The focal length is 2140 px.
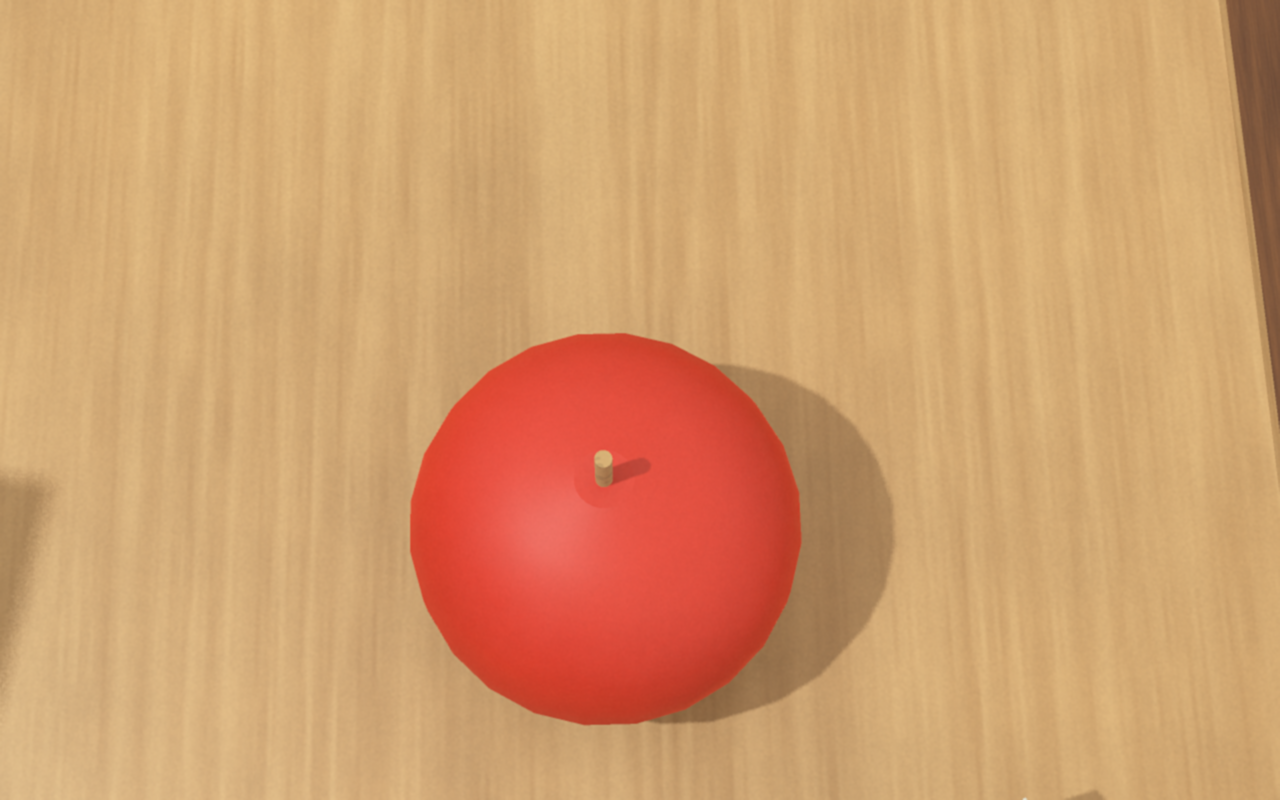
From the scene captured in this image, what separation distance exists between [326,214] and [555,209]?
0.134 ft

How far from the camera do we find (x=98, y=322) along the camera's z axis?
374 mm

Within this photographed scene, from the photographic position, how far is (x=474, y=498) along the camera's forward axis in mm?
312

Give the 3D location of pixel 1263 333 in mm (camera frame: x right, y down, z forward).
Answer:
(109, -12, 376)

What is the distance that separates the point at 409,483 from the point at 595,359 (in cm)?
6.0

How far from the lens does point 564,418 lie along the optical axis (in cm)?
31.2

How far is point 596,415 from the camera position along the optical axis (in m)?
0.312

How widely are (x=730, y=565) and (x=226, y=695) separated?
0.095m

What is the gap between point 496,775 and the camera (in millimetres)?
350

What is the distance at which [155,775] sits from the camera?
1.147 feet

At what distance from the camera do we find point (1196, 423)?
0.369m

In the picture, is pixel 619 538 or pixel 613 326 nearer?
pixel 619 538

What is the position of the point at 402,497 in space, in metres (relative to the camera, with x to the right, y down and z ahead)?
(-0.040, 0.017, 0.364)

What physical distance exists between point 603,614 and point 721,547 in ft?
0.065

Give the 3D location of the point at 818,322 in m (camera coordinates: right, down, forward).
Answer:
(0.031, -0.014, 0.375)

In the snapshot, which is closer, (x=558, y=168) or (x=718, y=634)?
(x=718, y=634)

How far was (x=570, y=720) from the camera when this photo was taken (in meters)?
0.327

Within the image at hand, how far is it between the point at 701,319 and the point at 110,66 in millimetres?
118

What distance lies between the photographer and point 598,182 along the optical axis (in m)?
0.383

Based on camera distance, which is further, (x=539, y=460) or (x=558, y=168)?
(x=558, y=168)

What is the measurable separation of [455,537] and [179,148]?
0.365ft
